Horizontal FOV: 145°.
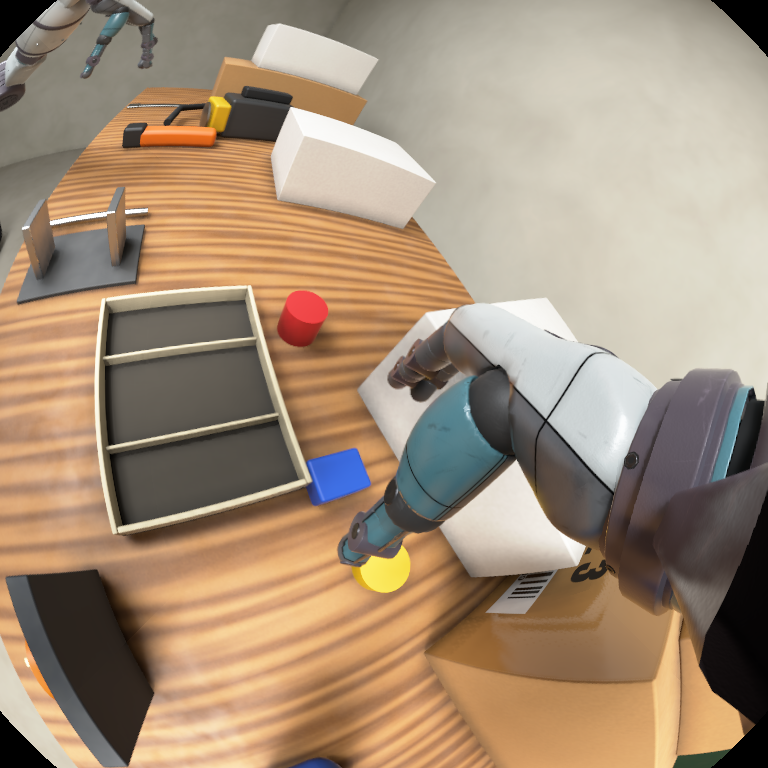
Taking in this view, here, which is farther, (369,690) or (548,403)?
(369,690)

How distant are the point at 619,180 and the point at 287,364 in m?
0.988

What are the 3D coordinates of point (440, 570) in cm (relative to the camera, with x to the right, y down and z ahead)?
(7.0, 23.1, 32.4)

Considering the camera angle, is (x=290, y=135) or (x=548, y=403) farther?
(x=290, y=135)

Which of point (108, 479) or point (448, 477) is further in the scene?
point (108, 479)

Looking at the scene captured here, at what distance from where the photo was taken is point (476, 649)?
0.220 metres

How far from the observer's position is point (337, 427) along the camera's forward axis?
1.178 ft

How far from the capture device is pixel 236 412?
29.6cm

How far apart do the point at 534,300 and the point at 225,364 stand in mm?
505

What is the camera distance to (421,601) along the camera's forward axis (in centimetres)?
29.1

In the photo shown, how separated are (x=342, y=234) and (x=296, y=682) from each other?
2.360 ft

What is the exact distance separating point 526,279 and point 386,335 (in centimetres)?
65.5

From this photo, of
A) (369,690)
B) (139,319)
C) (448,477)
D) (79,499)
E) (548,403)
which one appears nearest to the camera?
(548,403)

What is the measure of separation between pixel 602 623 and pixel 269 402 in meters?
0.405

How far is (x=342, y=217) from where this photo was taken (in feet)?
2.028

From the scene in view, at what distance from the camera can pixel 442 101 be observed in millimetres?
912

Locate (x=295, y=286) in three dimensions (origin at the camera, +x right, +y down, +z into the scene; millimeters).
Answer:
(-136, -150, 439)

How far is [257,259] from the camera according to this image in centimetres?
42.8

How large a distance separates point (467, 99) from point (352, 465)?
55.33 inches

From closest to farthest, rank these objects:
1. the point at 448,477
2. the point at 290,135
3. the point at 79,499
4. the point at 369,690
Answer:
the point at 448,477 → the point at 79,499 → the point at 369,690 → the point at 290,135

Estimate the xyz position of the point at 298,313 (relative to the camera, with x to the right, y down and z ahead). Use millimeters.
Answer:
(-103, -85, 350)

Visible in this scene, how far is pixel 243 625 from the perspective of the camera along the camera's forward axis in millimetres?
197

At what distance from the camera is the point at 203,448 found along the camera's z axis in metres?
0.259
